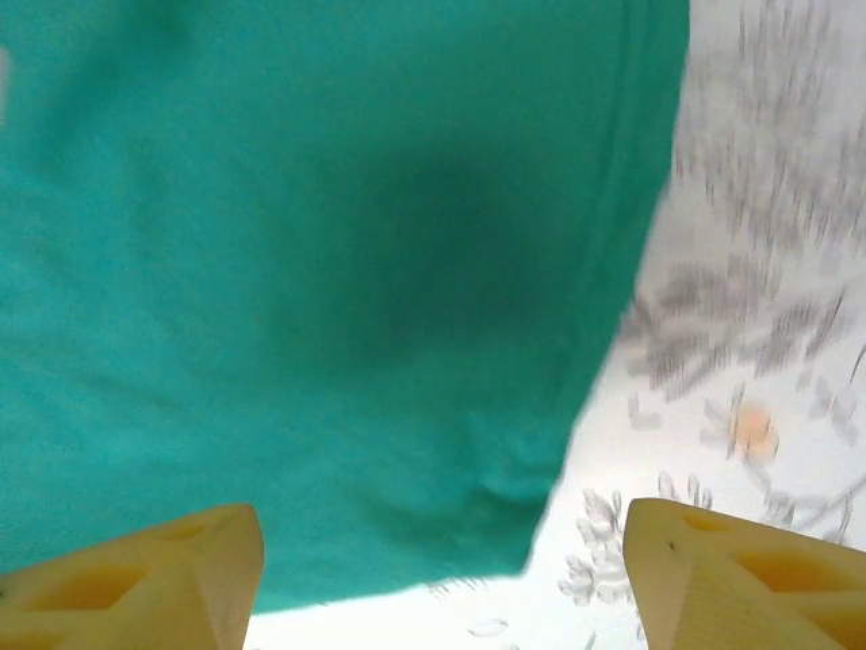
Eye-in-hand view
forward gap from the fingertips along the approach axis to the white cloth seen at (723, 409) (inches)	2.6
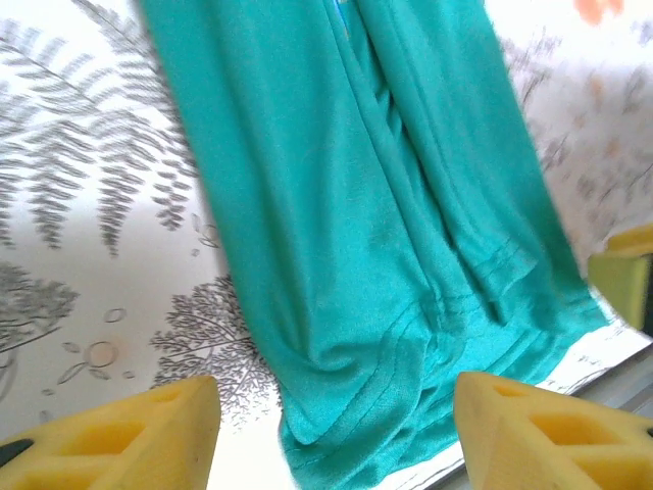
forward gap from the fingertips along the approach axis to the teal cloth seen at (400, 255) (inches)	3.7
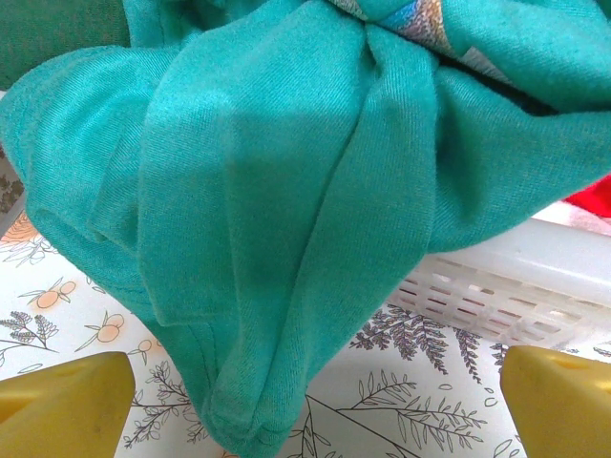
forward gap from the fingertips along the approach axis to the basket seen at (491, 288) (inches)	1.2
